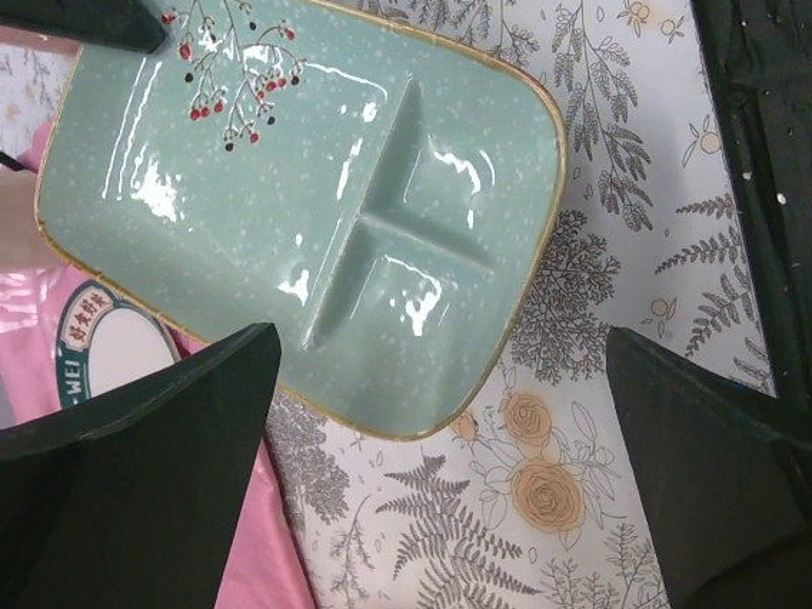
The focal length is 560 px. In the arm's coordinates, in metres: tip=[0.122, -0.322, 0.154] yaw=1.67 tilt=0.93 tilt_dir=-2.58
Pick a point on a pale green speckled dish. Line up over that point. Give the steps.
Pale green speckled dish: at (319, 169)
Spot straight below the gripper: (498, 320)
Gap right in the image ≈ -0.078 m
Gap up in the image ≈ 0.052 m
Image right, in the arm's axes = (cos(yaw), sin(yaw)) = (cos(1.67), sin(1.67)) = (-0.099, 0.995)
Image up, in the arm's axes = (-sin(yaw), cos(yaw)) = (-0.995, -0.099)
Move = gap right × image right + gap up × image up = -0.078 × (-0.099, 0.995) + 0.052 × (-0.995, -0.099) = (-0.044, -0.083) m
New position = tip + move = (0.122, -0.322) + (-0.044, -0.083) = (0.078, -0.405) m
Length of the move = √((-0.044)² + (-0.083)²) = 0.094 m
Already lined up (within 0.02 m)? 0.094 ≥ 0.02, so no
